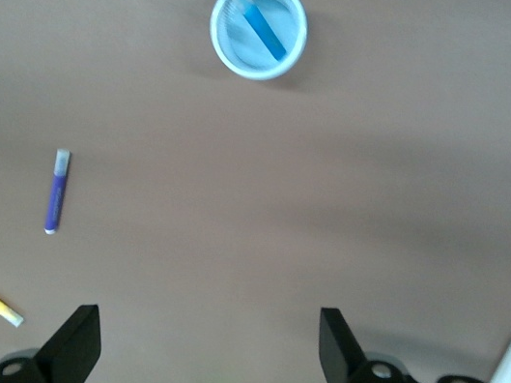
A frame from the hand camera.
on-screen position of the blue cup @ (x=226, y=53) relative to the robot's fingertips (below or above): above
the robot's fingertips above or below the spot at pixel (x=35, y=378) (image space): above
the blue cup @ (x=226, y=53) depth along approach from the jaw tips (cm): 24
